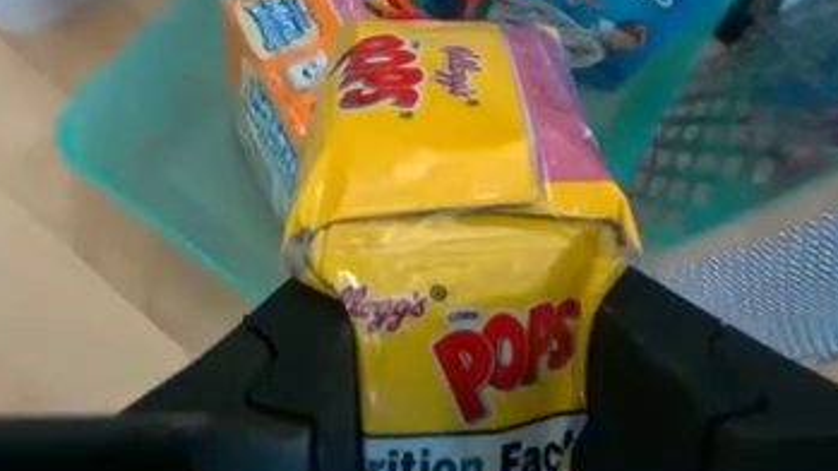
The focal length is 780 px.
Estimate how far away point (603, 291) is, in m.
0.082
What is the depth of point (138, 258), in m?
0.332
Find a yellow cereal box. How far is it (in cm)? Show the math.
Pixel: (459, 224)
Edge pixels: (325, 290), (606, 290)
Span in pixels = 606 - 325 = 281 px
Real span ≈ 3.0 cm
Depth = focal length * real span / span in pixels = 780 * 3.0 / 281 = 8.3 cm
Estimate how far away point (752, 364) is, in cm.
6.7
